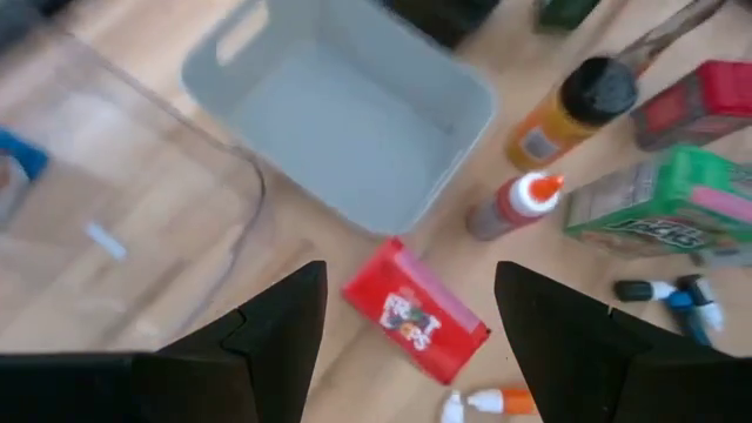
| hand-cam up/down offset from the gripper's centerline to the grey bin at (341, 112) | up: 25 millimeters |
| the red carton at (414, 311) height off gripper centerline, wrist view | down: 56 millimeters |
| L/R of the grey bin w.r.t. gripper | left |
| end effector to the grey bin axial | 258 millimeters |
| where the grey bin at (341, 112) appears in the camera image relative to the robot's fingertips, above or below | above |
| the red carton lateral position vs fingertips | right: 7 millimeters |
